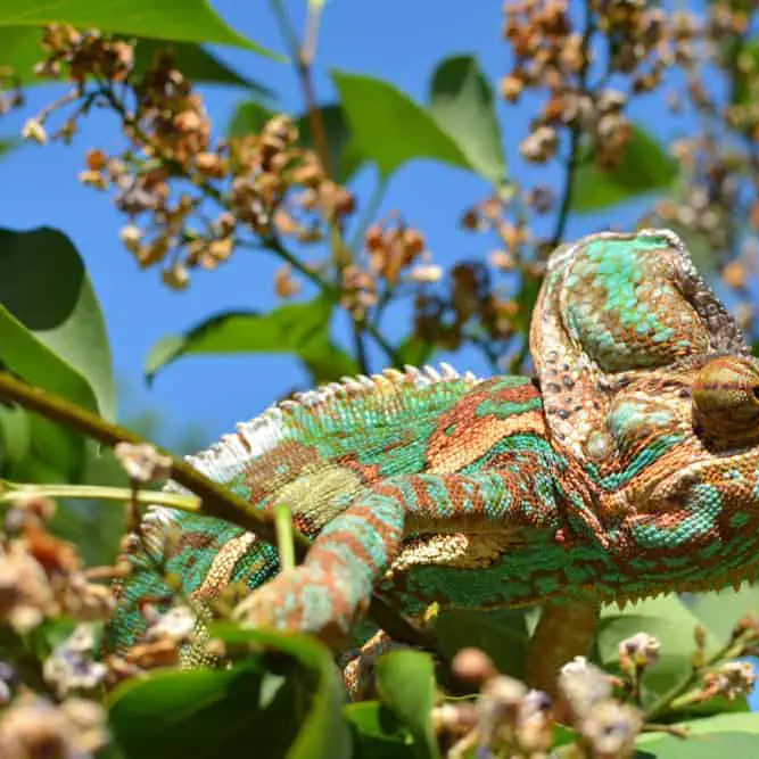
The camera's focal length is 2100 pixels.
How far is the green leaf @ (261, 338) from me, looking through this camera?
The green leaf @ (261, 338) sits about 39.9 centimeters away.
